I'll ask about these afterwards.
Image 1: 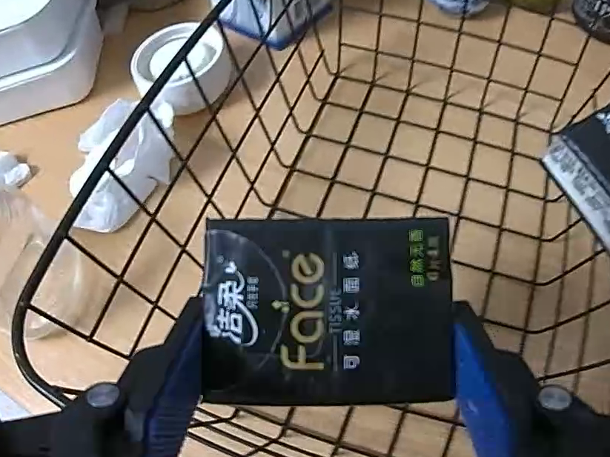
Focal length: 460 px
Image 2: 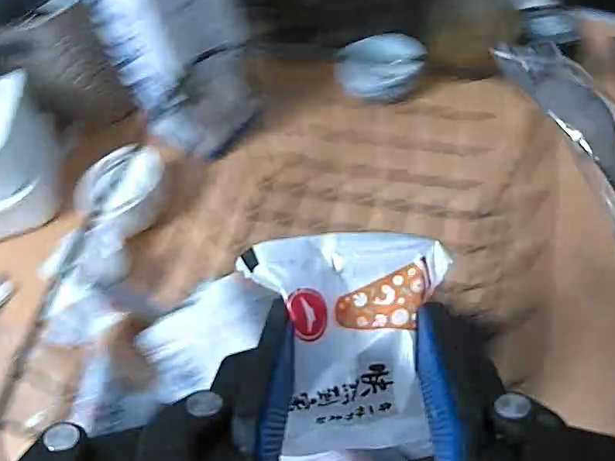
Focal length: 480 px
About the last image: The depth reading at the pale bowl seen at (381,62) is 0.398 m.
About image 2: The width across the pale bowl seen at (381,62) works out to 0.076 m.
